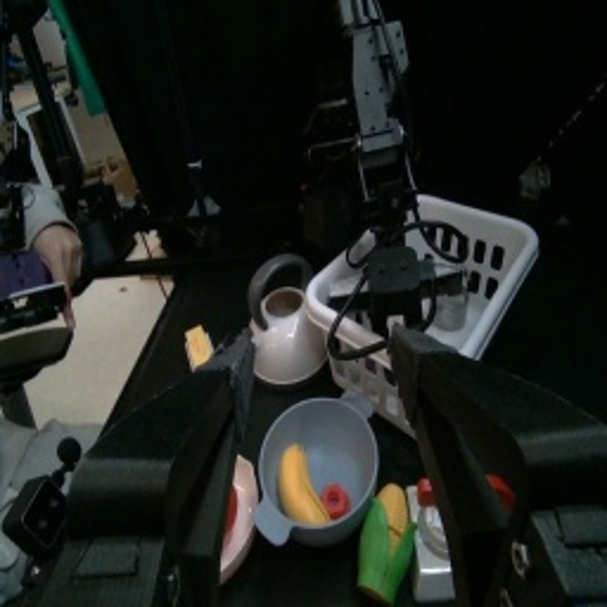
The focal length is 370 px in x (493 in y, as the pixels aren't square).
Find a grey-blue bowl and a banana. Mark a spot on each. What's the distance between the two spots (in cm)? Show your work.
Grey-blue bowl: at (335, 435), depth ~ 43.1 cm
Banana: at (299, 501), depth ~ 36.9 cm
Difference in the image plane ~ 5.3 cm
Depth difference = 43.1 - 36.9 = 6.2 cm
Total distance = sqrt(difference in the image plane**2 + depth difference**2) = sqrt(5.3**2 + 6.2**2) = 8.2 cm
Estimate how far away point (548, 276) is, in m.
0.616
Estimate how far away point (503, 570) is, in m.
0.081
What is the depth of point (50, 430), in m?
0.714
